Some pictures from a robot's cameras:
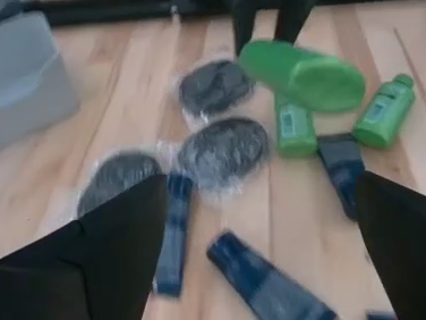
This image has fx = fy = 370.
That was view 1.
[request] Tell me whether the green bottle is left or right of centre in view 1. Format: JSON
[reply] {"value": "right"}
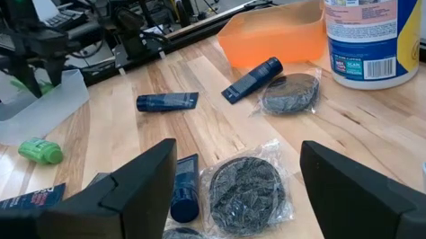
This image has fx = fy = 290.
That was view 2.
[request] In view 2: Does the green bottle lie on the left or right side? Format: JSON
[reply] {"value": "left"}
